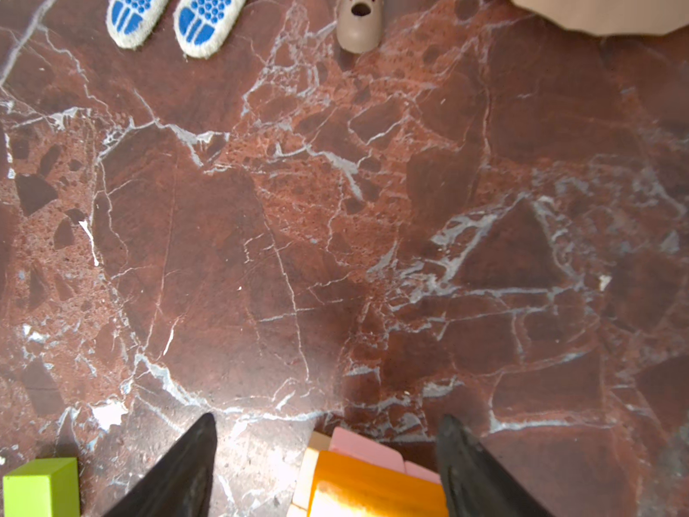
| Up or down in image to aim the gripper at the orange block @ 355,489 | down |
| sideways offset of the orange block @ 355,489 from fingertips | right: 0.012m |
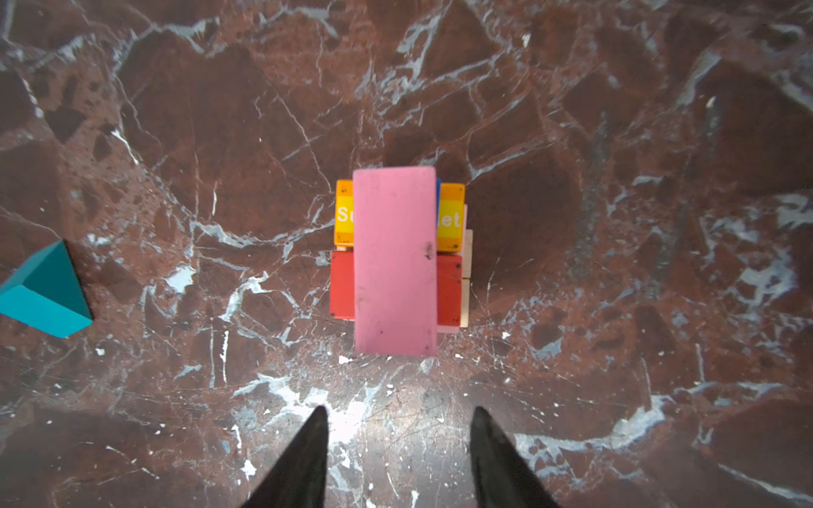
| Up or down in image to aim the gripper at the pink block @ 394,193 | up |
